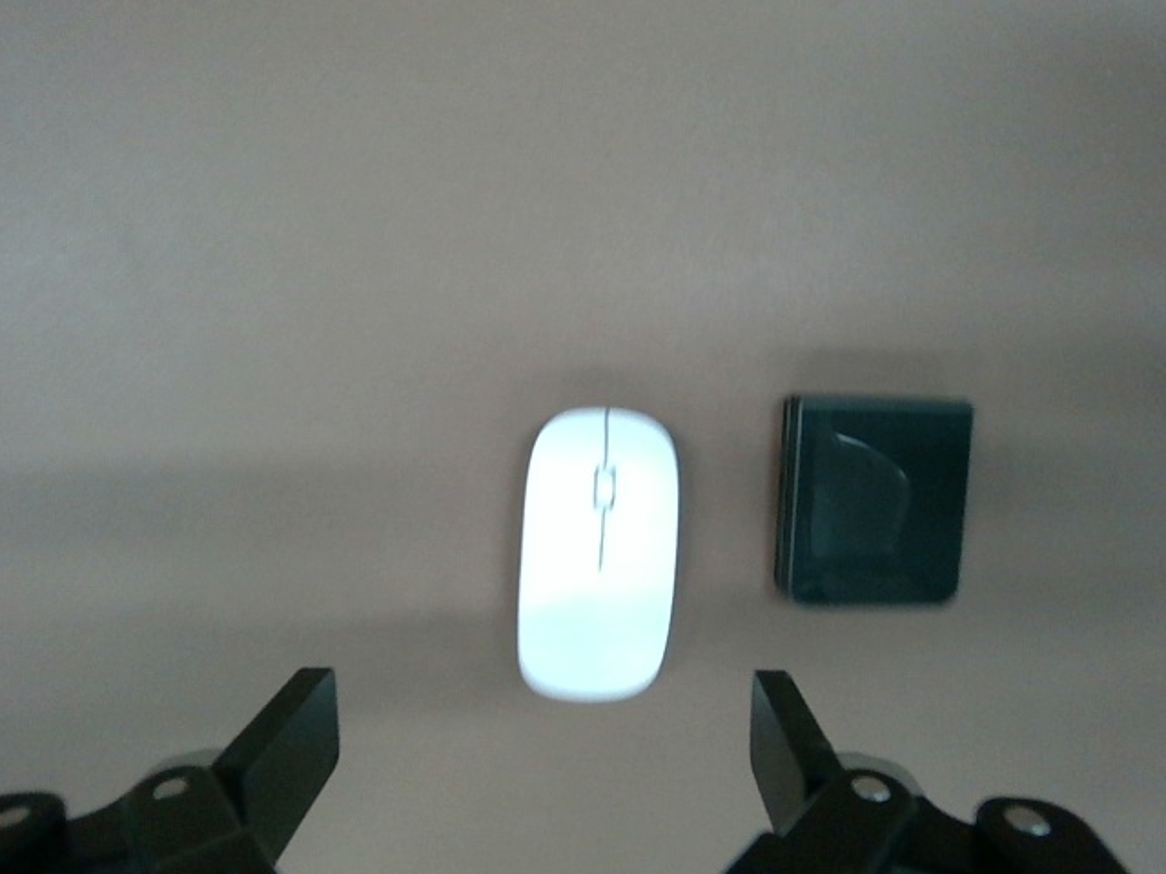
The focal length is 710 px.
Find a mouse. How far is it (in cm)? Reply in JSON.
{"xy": [602, 505], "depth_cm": 25.7}
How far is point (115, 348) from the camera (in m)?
0.259
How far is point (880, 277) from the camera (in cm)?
28.2
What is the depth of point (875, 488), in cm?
27.9
